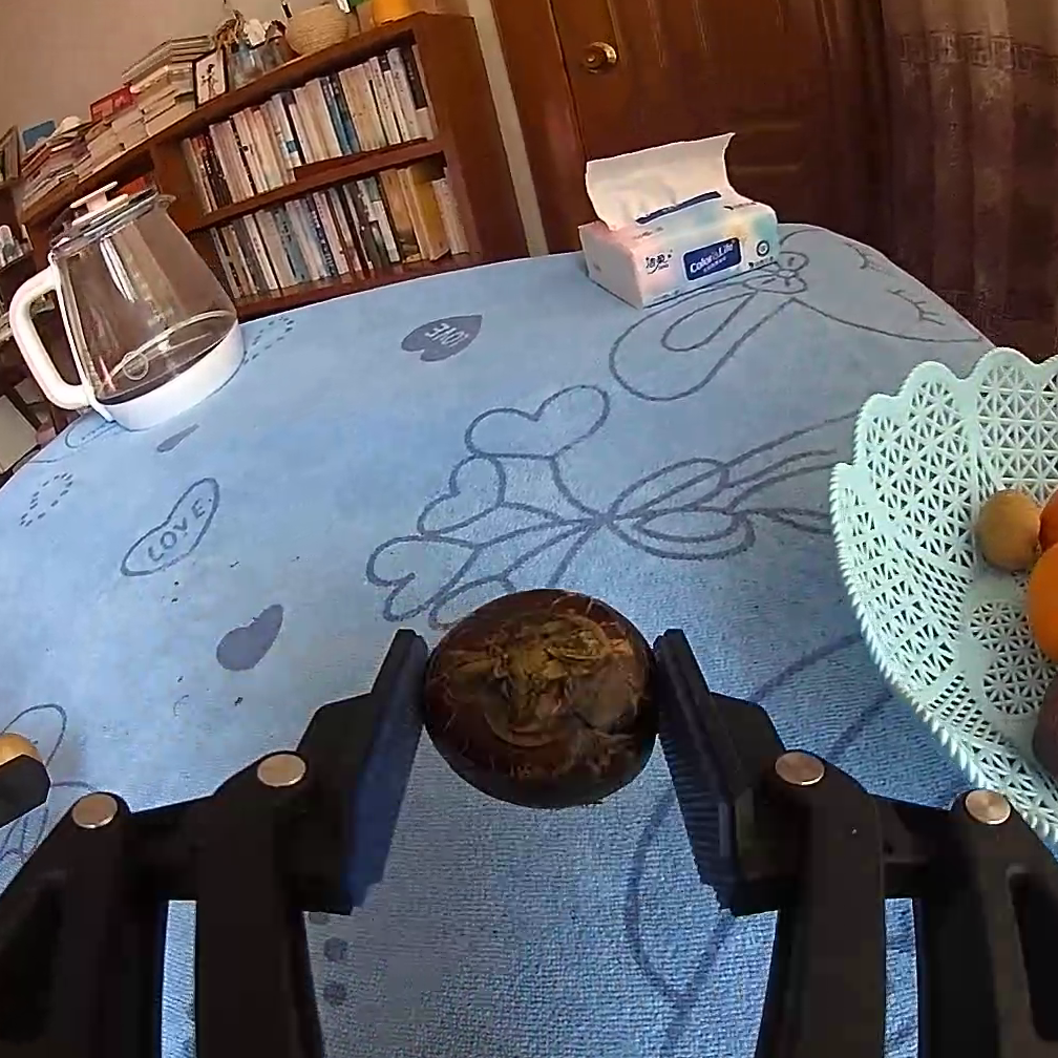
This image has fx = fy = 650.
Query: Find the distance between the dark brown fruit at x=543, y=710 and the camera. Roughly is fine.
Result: 10 cm.
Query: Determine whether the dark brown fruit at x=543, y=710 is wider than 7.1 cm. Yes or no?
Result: No.
